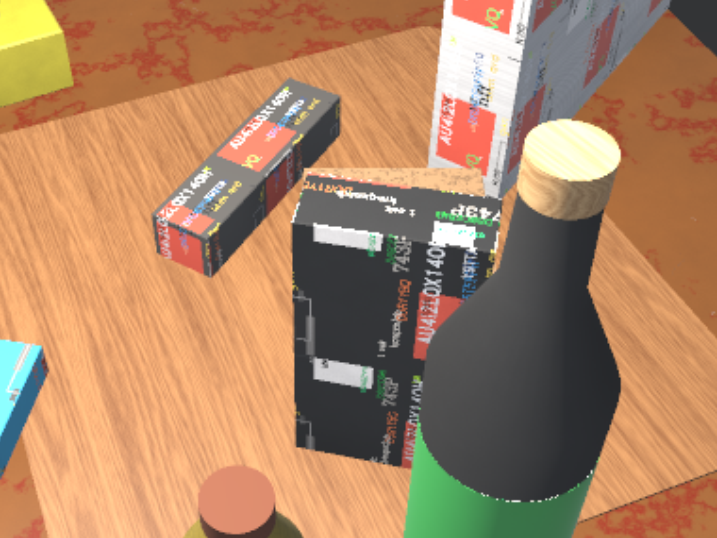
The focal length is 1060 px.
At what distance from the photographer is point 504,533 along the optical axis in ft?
1.484

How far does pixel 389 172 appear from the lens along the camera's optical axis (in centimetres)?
74.7

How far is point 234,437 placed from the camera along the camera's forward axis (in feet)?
2.059

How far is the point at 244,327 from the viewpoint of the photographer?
68.5cm

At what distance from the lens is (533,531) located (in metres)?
0.453

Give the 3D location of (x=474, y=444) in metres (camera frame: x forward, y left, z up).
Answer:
(0.416, -0.044, -0.067)

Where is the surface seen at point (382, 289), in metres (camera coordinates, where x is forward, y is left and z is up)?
(0.512, -0.011, -0.010)

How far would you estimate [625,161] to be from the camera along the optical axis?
31.90 inches

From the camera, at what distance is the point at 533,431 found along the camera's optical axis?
0.405m

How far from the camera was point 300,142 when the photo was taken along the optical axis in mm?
759

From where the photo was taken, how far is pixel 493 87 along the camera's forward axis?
27.77 inches

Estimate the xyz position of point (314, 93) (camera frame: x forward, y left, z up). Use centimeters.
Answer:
(79.2, 3.3, 13.1)

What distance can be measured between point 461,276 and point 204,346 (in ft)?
0.767
